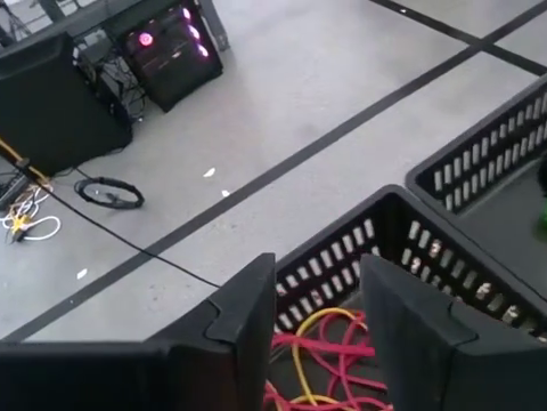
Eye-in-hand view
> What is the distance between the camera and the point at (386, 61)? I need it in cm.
192.8 centimetres
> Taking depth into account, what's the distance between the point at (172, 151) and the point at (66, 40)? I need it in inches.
27.4 inches
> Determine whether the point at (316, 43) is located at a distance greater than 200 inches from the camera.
no
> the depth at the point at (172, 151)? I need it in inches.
77.7 inches
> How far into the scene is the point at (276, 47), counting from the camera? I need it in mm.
2313 millimetres
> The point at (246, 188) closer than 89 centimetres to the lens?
no
